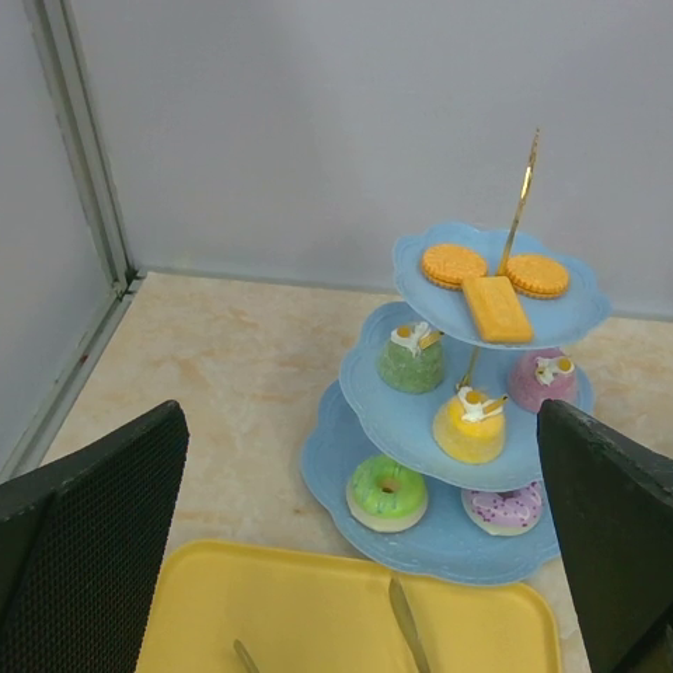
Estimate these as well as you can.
What is the fingertip distance to the green donut located at (387, 487)?
38.4 centimeters
Is the gripper more to the left than the yellow tray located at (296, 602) is?
No
How far in the gripper's pointing direction does the yellow tray lie beyond the fingertips?
6.2 centimeters
